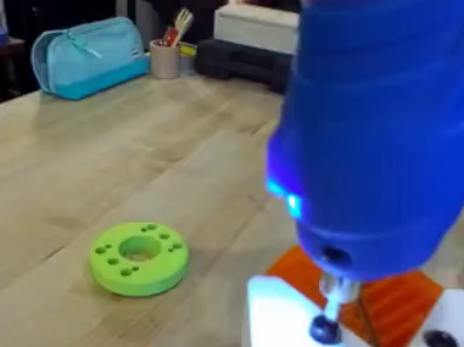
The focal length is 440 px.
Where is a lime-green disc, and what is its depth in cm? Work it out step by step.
Pixel: (138, 256)
Edges: (89, 259), (188, 259)
Size in pixels = 188 - 89 = 99 px
Actual size ≈ 8.7 cm
Distance from the camera = focal length × actual size / size in pixels = 440 × 8.7 / 99 = 38.7 cm
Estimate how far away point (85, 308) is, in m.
0.371
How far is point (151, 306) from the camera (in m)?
0.379
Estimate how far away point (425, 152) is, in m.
0.085
